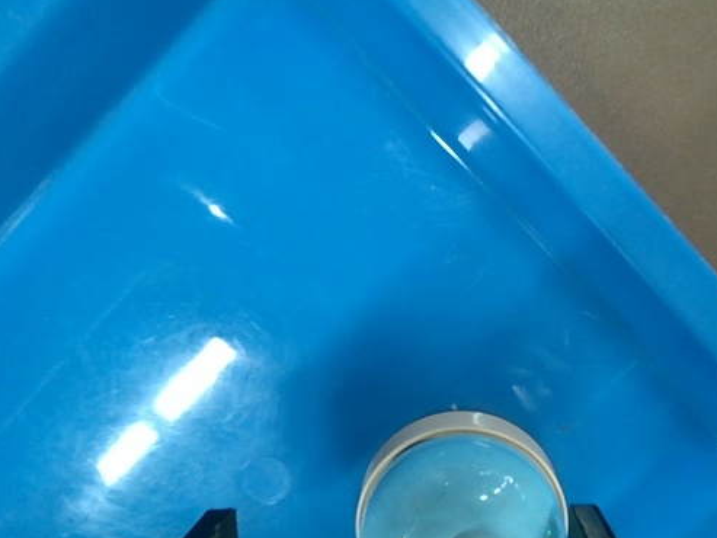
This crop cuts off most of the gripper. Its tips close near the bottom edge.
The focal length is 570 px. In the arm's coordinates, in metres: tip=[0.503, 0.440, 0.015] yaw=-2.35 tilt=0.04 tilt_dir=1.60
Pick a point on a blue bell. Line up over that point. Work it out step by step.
Blue bell: at (463, 525)
Where the gripper would land: (402, 516)
Offset right in the image ≈ 0.017 m
Offset up in the image ≈ 0.007 m
Image right, in the arm's axes = (cos(yaw), sin(yaw)) = (cos(-2.35), sin(-2.35)) = (-0.703, -0.711)
Image up, in the arm's axes = (-sin(yaw), cos(yaw)) = (0.711, -0.703)
Move = offset right × image right + offset up × image up = 0.017 × (-0.703, -0.711) + 0.007 × (0.711, -0.703) = (-0.007, -0.017) m
Goal = tip + move = (0.503, 0.440) + (-0.007, -0.017) = (0.496, 0.423) m
Length of the move = √((-0.007)² + (-0.017)²) = 0.018 m
Lined up already (within 0.02 m)? 0.018 < 0.02, so yes
